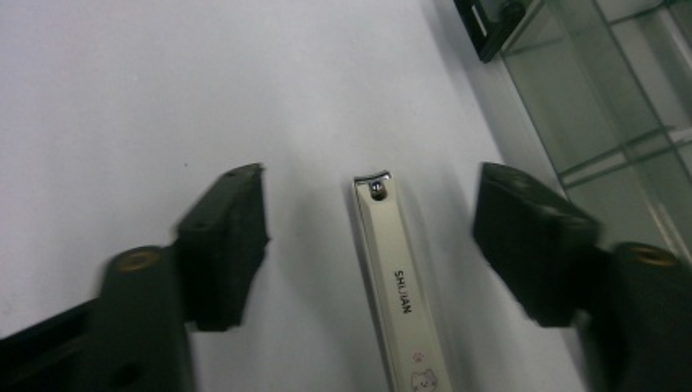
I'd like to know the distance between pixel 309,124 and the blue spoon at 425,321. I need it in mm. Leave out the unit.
blue spoon not found
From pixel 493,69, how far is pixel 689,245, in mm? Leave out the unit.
74
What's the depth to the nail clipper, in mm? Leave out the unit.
101
